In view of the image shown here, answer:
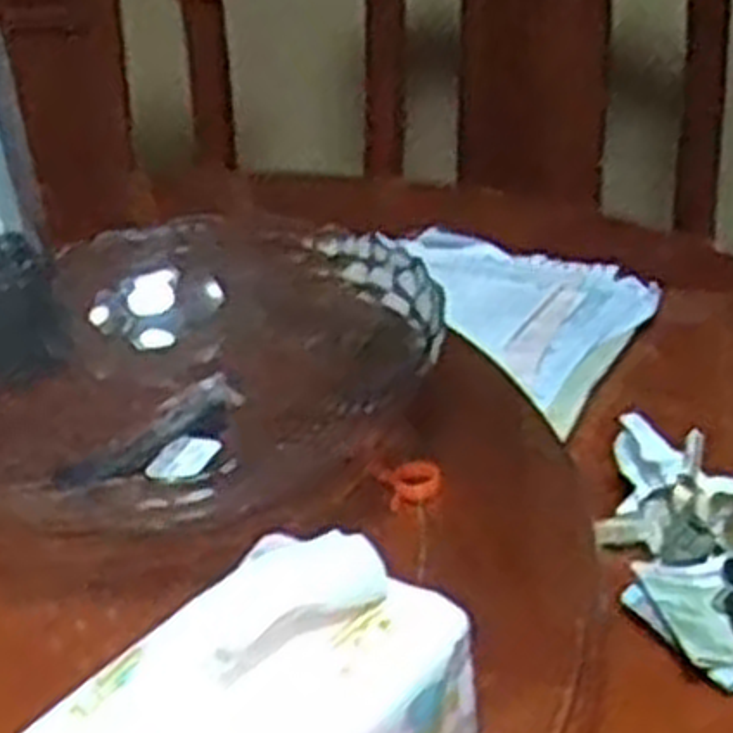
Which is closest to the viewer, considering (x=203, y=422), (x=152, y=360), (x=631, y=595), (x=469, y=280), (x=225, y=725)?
(x=225, y=725)

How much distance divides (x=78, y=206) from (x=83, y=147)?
71 mm

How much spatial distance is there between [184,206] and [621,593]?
99.5 centimetres

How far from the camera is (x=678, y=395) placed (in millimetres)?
847

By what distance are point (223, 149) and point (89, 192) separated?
0.204 meters

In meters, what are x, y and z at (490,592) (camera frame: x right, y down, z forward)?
(0.054, 0.099, 0.591)

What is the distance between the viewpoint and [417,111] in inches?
64.88

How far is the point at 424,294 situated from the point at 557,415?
4.38 inches

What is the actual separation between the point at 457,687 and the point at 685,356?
421mm

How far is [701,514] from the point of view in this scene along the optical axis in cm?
64.5

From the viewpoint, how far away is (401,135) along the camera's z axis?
1.677 metres

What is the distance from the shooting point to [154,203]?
1556 mm

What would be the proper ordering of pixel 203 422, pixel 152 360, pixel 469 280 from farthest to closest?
pixel 469 280
pixel 152 360
pixel 203 422

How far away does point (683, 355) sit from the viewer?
2.751 feet

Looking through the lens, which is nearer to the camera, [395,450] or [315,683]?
[315,683]

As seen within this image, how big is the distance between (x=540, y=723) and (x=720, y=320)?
1.202 ft

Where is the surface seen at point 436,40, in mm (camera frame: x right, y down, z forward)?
(83, -389, 1592)

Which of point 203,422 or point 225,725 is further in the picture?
point 203,422

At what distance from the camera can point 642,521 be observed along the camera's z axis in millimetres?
659

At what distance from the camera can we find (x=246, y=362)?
772 mm

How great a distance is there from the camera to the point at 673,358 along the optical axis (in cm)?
84.8

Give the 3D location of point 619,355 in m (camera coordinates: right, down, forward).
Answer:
(0.157, -0.007, 0.837)
